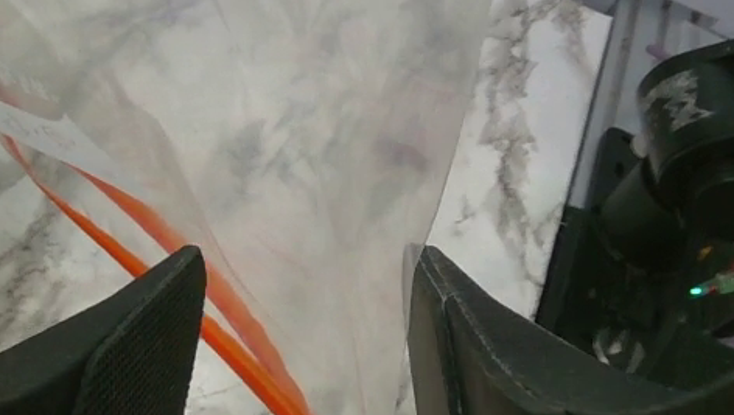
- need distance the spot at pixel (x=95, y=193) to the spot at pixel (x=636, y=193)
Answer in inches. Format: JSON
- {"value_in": 12.6}
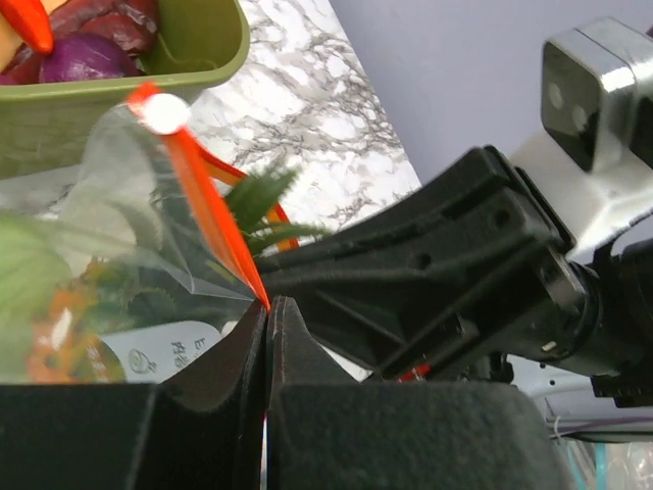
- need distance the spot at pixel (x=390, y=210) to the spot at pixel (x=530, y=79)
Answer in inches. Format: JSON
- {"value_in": 23.7}
